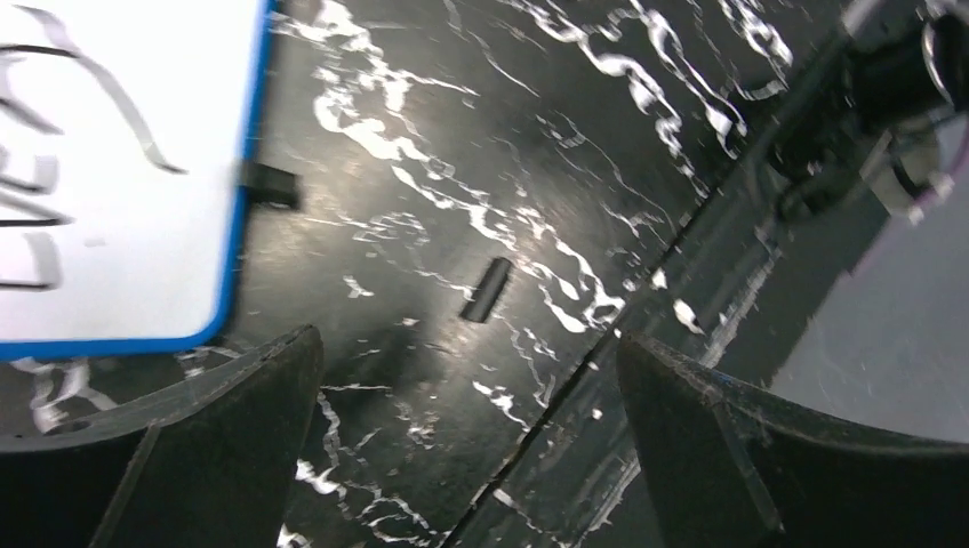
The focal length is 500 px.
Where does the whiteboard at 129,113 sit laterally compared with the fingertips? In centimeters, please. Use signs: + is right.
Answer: -12.9
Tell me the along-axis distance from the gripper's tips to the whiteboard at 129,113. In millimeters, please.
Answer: 85
